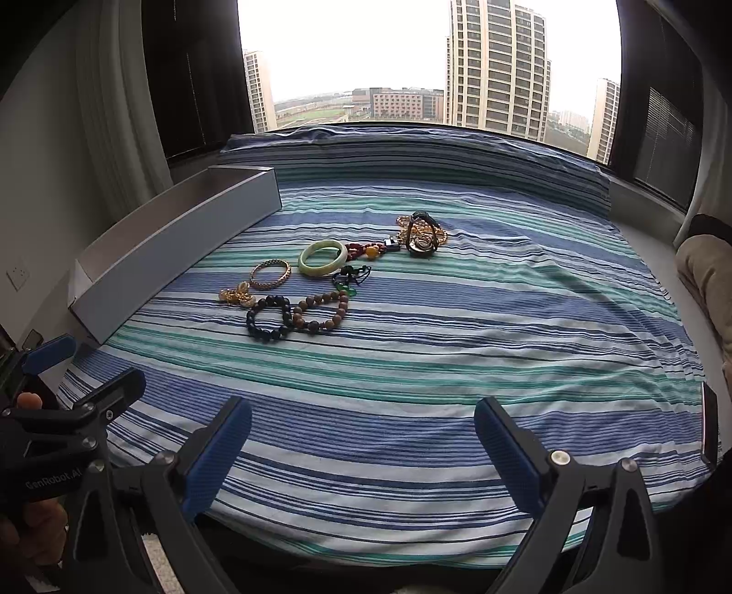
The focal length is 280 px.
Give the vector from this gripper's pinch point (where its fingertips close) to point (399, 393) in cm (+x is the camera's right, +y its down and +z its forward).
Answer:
(3.3, 3.8, 12.7)

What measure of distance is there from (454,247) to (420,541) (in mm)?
397

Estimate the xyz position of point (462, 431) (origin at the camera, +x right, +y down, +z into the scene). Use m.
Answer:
(0.089, 0.104, 0.223)

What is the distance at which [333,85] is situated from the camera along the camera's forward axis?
2.185 feet

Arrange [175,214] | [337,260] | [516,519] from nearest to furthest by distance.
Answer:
[516,519] < [337,260] < [175,214]

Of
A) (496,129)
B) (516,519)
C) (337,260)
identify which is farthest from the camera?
(496,129)

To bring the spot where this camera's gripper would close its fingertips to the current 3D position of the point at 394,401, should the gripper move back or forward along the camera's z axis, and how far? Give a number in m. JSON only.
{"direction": "forward", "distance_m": 0.121}

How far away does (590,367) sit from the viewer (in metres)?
0.25

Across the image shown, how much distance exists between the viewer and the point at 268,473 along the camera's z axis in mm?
204

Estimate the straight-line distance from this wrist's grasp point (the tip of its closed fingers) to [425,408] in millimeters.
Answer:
136

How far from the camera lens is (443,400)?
0.25m

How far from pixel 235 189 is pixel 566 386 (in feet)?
1.90

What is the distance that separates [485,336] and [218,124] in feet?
3.41

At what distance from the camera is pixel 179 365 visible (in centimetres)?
28.6

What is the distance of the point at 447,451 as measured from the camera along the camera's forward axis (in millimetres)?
212

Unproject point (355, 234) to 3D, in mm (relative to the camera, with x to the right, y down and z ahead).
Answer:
(-13, -134, 457)

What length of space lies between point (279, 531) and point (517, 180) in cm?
83.5

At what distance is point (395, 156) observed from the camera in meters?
0.64

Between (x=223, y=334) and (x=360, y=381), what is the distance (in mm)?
183

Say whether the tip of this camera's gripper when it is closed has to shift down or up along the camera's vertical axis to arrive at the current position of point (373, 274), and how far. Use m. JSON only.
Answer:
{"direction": "up", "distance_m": 0.092}

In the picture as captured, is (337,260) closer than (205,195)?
Yes

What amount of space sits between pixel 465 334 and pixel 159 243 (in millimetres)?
461

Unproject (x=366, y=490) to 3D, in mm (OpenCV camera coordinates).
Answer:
(2, 142, 194)

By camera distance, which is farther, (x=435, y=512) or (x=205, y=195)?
(x=205, y=195)

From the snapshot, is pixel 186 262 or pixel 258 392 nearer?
pixel 258 392

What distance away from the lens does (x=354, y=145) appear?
0.64 m

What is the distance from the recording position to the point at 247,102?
0.68 metres
